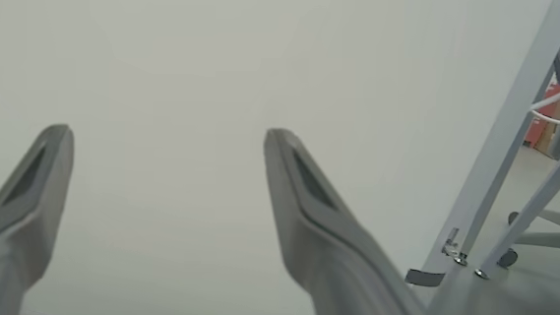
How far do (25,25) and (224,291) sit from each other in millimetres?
375

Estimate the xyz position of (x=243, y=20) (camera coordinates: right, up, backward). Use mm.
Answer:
(-34, 131, -462)

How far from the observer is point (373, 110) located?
53.2cm

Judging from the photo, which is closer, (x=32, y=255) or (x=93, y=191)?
(x=32, y=255)

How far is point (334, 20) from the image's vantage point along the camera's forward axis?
481mm

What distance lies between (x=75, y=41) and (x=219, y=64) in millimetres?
145

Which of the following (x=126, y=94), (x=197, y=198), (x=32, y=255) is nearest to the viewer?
(x=32, y=255)

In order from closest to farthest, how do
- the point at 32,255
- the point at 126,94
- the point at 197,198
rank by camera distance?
the point at 32,255 → the point at 126,94 → the point at 197,198

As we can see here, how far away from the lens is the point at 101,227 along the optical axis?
51.8cm

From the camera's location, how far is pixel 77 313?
1.810 ft

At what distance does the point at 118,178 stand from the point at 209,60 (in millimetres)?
160

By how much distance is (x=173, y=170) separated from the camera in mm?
511

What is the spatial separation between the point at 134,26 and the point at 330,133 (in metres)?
0.231

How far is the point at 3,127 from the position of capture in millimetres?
452

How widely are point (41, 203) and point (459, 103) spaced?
523 millimetres

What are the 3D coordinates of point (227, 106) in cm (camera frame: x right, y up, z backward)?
(-5.3, 5.1, -49.5)

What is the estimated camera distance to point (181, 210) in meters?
0.532

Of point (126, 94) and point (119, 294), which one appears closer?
point (126, 94)

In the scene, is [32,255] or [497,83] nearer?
[32,255]

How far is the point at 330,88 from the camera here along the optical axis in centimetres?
51.1

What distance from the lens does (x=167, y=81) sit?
0.469 m

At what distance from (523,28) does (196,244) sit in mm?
397

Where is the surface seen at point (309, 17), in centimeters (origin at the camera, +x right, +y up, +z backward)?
(2.8, 13.4, -47.4)
